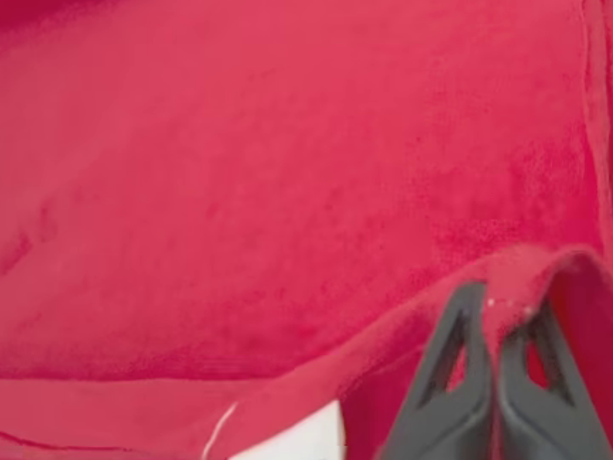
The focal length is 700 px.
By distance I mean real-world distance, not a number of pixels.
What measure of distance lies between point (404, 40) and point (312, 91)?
0.109 ft

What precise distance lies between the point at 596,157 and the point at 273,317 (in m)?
0.097

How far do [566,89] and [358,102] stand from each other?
65 mm

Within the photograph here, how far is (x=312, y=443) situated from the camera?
124 mm

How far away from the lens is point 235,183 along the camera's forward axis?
22.7 cm

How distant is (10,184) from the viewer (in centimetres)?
26.7

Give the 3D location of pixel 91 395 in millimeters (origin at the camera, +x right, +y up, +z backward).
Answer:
(-54, -44, -201)

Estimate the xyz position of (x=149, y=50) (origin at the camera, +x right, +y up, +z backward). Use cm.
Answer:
(-5.2, 6.2, -27.2)

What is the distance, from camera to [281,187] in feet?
0.718

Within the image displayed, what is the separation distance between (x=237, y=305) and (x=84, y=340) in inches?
1.92

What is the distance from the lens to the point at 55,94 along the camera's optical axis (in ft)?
0.920

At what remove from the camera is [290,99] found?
0.768 ft

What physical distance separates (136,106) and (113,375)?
94mm

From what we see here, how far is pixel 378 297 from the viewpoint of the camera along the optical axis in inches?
7.26

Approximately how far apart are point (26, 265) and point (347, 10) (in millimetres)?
130

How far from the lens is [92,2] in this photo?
0.298 m

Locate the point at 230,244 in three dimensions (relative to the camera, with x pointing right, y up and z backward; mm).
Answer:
(-21, -4, -216)

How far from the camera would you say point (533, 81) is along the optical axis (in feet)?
0.635
